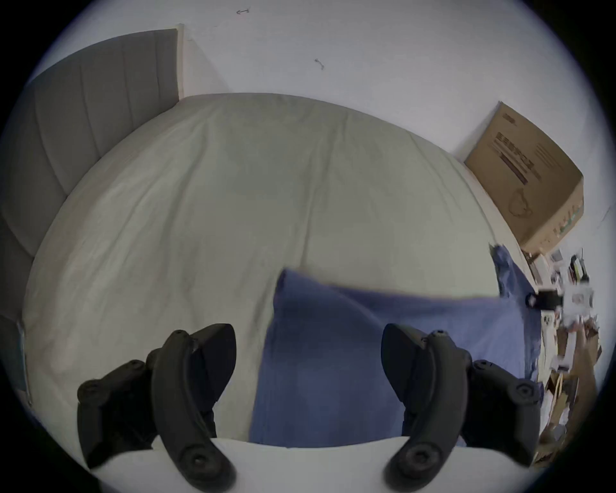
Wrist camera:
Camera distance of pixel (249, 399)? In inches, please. 3.9 inches
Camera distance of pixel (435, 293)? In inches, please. 7.2 inches
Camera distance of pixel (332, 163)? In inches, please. 11.1 inches
